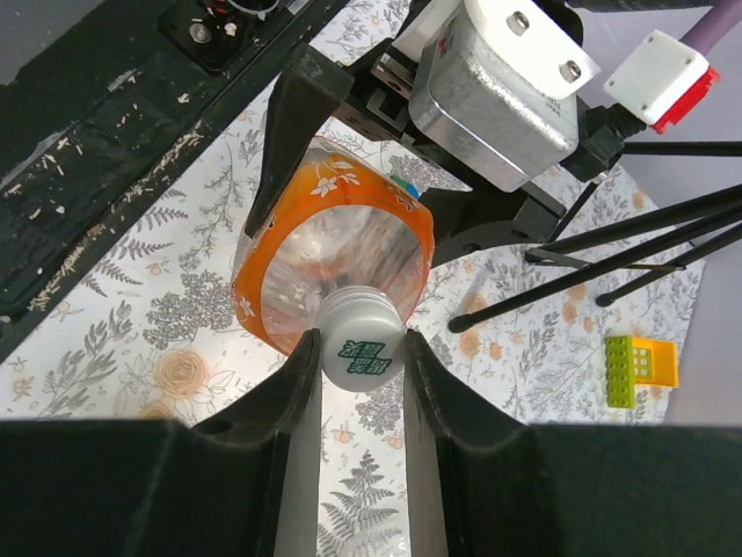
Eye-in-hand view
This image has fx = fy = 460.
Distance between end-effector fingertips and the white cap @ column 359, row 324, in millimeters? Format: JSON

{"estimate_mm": 14}

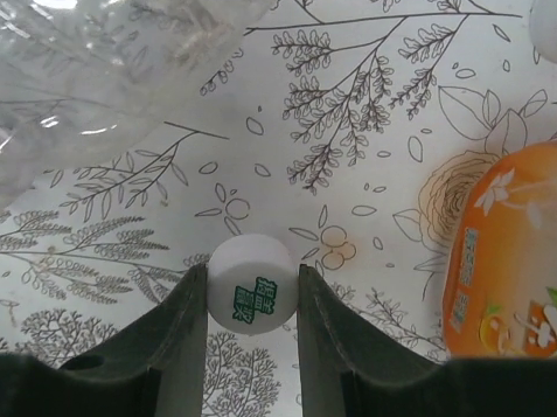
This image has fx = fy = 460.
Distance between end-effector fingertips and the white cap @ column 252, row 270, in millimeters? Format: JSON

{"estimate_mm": 14}

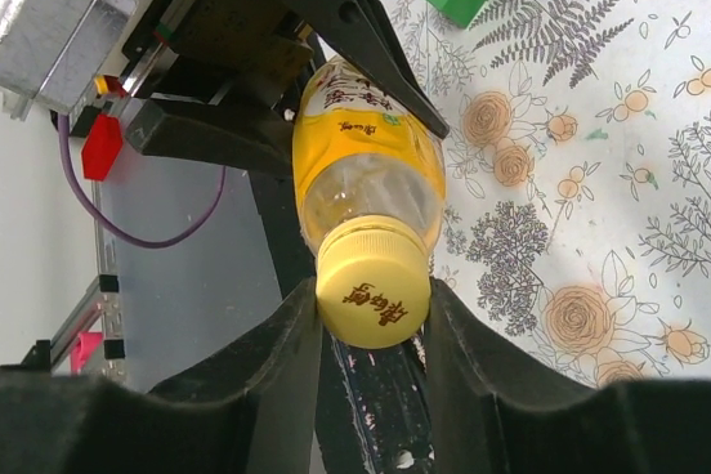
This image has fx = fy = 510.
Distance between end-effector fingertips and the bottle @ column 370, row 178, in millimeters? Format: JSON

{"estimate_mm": 35}

